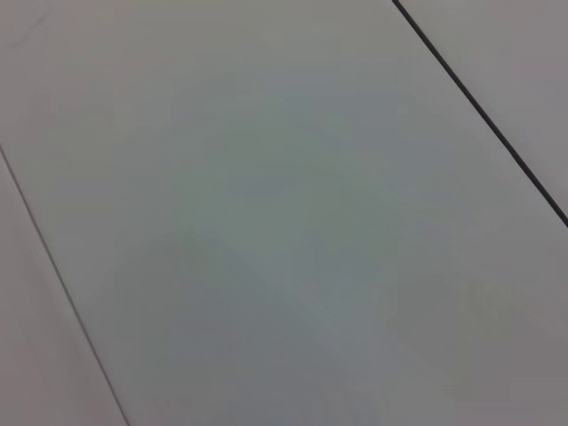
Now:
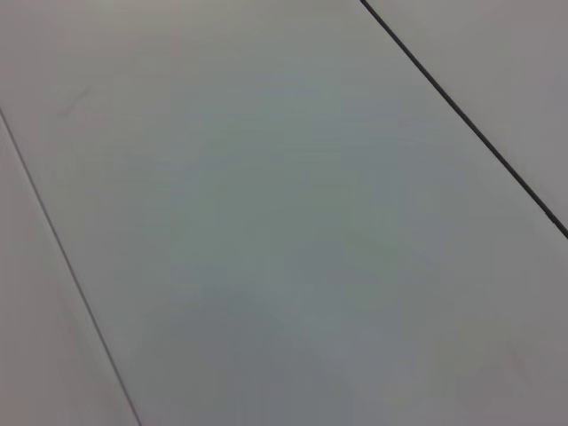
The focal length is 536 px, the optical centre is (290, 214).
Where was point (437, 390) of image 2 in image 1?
[398, 334]
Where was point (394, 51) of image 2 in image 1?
out of view
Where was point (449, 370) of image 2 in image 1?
[411, 314]
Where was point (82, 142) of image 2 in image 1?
[39, 75]
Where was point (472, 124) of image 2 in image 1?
[447, 65]
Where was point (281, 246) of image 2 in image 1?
[247, 189]
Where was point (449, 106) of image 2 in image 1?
[424, 45]
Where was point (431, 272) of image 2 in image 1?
[398, 218]
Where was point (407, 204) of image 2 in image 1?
[377, 148]
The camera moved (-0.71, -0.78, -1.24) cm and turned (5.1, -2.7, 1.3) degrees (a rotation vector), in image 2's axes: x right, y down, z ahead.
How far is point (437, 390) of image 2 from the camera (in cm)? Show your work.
Same point in image 1: (398, 334)
Lens distortion: small
Corrected for the turn = (398, 334) rotated by (-5.1, 2.7, -1.3) degrees = (431, 384)
Shift in x = 431 − 437 = -6 px, too small to triangulate
Depth by eye ≈ 39.5 cm
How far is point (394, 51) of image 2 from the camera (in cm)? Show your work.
Same point in image 1: out of view, so can't triangulate
Depth by eye ≈ 43.7 cm
